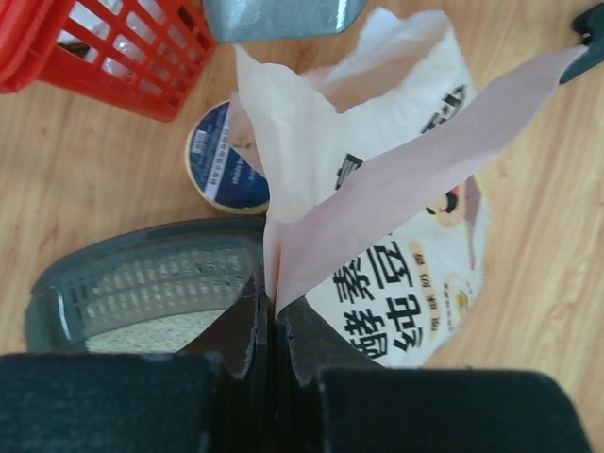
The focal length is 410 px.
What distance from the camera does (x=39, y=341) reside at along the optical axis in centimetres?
31.7

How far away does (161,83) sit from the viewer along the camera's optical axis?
319 mm

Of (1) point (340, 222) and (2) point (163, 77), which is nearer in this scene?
(1) point (340, 222)

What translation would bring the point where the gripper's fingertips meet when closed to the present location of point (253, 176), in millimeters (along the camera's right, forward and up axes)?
(-31, 202, 62)

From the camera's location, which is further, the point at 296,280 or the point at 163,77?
the point at 163,77

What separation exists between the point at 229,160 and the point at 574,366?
0.35 metres

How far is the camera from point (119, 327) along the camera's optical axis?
328mm

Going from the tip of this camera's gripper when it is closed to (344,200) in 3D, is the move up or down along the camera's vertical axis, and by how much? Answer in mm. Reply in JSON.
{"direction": "up", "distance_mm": 25}

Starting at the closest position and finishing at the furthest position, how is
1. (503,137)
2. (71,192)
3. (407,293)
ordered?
1. (503,137)
2. (407,293)
3. (71,192)

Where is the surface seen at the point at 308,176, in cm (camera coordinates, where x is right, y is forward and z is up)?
(0.2, 13.1, 1.6)

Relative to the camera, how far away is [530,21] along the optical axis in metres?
0.38

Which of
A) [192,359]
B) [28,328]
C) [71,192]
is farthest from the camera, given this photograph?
[71,192]

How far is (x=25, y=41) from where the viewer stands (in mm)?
159

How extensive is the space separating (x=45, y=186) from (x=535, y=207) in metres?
0.47

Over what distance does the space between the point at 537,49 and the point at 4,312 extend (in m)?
0.58

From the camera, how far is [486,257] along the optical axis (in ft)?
1.23

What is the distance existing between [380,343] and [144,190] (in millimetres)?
295

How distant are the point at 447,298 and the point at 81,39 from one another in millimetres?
241

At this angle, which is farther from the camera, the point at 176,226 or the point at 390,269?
the point at 176,226

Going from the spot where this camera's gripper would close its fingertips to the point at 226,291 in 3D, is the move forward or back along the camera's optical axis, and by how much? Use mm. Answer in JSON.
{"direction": "forward", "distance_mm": 169}

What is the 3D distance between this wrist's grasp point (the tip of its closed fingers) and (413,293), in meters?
0.10

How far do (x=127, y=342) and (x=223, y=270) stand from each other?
0.365 ft

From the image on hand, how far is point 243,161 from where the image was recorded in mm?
352

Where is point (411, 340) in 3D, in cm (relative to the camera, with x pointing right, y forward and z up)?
(5.5, 20.8, -5.7)

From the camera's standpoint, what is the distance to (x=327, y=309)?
17.9 centimetres

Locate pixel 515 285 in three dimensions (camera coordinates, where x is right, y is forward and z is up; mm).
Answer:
(191, 375, -53)

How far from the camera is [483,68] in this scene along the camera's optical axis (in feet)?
1.24
